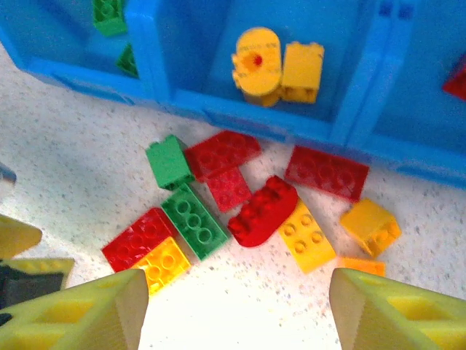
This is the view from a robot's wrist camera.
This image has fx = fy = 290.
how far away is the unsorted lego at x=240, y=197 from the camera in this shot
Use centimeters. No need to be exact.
25 centimeters

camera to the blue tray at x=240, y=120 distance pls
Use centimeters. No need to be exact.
23 centimeters

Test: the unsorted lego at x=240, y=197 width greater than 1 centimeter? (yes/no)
yes

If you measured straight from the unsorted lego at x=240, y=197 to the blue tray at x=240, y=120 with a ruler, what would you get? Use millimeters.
66 millimeters

